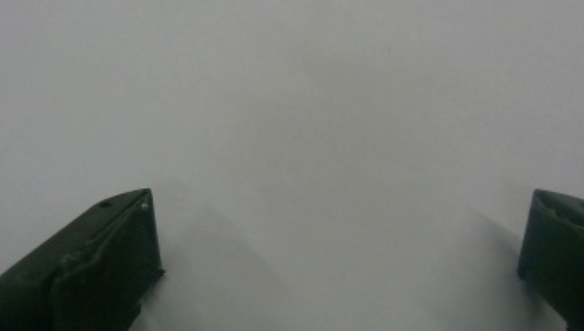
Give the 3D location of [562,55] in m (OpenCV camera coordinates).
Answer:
(0.098, -0.040, 0.136)

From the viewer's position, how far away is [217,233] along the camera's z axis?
0.112m

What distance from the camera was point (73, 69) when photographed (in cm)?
13.6

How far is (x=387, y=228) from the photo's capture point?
11.2cm

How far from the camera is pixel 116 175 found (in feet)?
0.395

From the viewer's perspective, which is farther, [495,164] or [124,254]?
[495,164]

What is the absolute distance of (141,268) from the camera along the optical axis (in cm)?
8.0

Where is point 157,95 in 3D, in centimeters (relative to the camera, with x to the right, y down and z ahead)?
(-4.5, -2.3, 12.9)

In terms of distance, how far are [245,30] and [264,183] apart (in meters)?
0.061

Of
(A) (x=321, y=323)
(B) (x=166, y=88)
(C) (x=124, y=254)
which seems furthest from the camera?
(B) (x=166, y=88)

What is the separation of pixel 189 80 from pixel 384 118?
0.219 feet

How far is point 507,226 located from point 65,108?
0.144 meters

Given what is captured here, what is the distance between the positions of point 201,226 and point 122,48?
74mm

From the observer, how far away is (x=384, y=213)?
11.4cm

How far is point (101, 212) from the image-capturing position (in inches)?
2.95

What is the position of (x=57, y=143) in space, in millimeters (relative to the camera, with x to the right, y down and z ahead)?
(-75, -7, 125)

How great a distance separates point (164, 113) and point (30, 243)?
0.179 ft

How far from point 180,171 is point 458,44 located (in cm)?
10.7

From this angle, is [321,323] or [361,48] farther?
[361,48]

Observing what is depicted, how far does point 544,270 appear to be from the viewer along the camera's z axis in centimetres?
7.7

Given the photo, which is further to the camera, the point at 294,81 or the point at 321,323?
the point at 294,81

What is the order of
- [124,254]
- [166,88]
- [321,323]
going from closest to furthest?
1. [124,254]
2. [321,323]
3. [166,88]

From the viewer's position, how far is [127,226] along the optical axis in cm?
7.4
